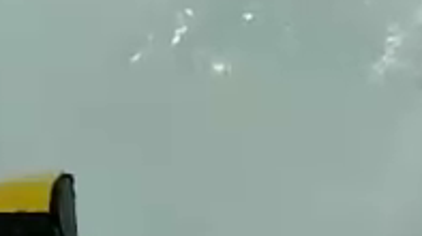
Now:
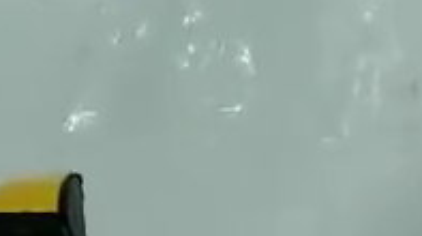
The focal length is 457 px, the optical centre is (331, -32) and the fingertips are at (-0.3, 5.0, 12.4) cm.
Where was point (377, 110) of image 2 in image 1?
[402, 113]
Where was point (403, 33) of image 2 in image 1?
out of view
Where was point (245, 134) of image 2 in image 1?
[280, 126]
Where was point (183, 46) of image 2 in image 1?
[224, 46]
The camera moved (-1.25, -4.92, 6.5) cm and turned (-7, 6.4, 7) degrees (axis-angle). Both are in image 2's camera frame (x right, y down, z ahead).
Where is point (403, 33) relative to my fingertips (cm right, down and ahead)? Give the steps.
In image 1: out of view, so can't triangulate
Depth by eye ~ 28.5 cm
Right of the camera = (x - centre x) * depth / focal length = (403 - 331) * 28.5 / 457 = 4.5 cm
Down from the camera = (y - centre y) * depth / focal length = (33 - (-32)) * 28.5 / 457 = 4.1 cm
Offset = (right, down, depth) - fingertips = (4.5, 4.1, 28.5) - (-0.3, 5.0, 12.4) = (4.8, -0.9, 16.1) cm
If I closed now, would that point be between the fingertips? no
